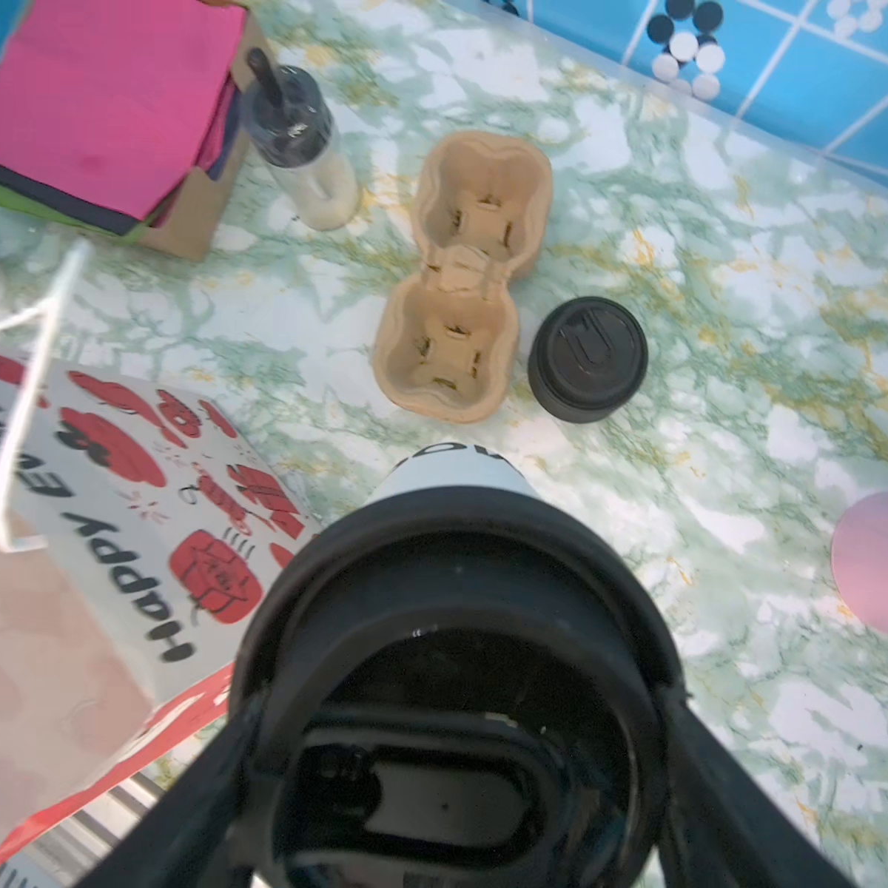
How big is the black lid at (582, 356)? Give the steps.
Physical span ≈ 8.3 cm
Edge pixels: (545, 319), (626, 400)
Span in the image = √((626 − 545)² + (400 − 319)²) = 115 px
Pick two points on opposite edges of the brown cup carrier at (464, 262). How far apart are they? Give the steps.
Physical span ≈ 21.4 cm
Edge pixels: (429, 415), (495, 135)
Span in the image = √((495 − 429)² + (415 − 135)²) = 288 px
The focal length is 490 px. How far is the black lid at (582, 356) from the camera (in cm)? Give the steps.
Distance from the camera = focal length × physical span / span in the image = 490 × 8.3 / 115 = 35.4 cm
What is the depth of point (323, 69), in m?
0.49
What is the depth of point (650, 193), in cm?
44.7
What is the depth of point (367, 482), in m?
0.43
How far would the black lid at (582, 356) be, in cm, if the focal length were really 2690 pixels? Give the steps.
Distance from the camera = focal length × physical span / span in the image = 2690 × 8.3 / 115 = 194.1 cm
